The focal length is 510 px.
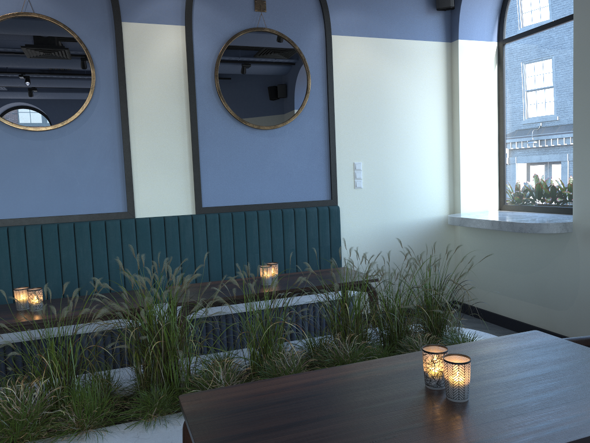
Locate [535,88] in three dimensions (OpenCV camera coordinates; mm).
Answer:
(2224, -1228, 4723)

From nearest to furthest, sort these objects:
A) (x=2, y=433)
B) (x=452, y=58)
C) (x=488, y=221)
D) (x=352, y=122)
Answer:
(x=2, y=433), (x=488, y=221), (x=352, y=122), (x=452, y=58)

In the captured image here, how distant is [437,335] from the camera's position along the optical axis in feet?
8.94

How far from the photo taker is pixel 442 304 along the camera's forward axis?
9.08 ft

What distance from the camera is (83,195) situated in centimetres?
396

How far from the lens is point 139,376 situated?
2165 millimetres

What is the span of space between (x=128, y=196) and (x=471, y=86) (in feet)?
11.1

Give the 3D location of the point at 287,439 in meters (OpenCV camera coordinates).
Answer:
(-0.02, 0.55, 1.30)

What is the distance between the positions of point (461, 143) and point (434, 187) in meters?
0.51

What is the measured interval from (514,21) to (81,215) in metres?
4.30

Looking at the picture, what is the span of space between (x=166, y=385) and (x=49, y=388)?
1.52ft

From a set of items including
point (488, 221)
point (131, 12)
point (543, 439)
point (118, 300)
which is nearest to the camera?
point (543, 439)

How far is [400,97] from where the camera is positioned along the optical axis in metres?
4.88

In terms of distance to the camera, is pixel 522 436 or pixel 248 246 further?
pixel 248 246

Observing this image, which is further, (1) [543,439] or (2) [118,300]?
(2) [118,300]

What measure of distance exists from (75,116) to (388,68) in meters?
2.79

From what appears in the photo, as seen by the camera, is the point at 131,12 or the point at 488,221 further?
the point at 488,221

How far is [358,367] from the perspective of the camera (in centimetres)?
176

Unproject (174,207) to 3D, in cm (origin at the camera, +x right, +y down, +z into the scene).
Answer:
(-99, -11, 420)

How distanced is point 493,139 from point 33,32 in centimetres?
420

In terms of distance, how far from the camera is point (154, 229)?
13.4 ft

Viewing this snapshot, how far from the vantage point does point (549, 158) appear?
4.63 metres

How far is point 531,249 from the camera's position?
426 cm
